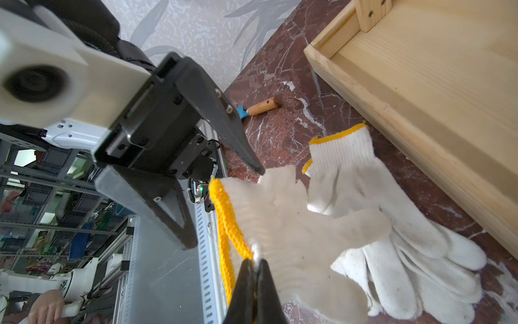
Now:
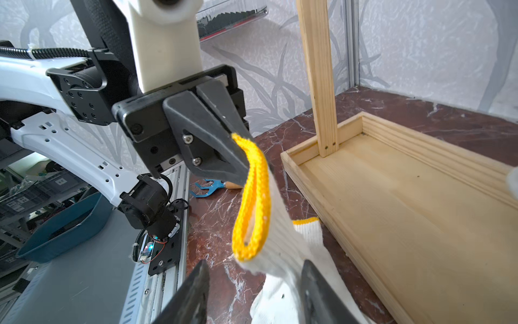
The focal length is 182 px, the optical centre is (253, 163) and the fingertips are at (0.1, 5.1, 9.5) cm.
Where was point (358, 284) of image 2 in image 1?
[424, 189]
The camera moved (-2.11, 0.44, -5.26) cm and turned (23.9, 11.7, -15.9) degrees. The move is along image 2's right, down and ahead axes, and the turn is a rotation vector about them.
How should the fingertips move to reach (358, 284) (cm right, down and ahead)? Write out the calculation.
Same point in image 1: (424, 189)
Lens distortion: small, but non-square pixels can throw off triangulation
Depth by eye ≈ 25.6 cm
Right of the camera ≈ 14.8 cm
Down from the camera ≈ 15.9 cm
Offset = (right, down, depth) - fingertips = (14.8, 15.9, 25.6) - (0.1, 5.1, 9.5) = (14.7, 10.8, 16.1) cm
Is that point where the fingertips would close? no
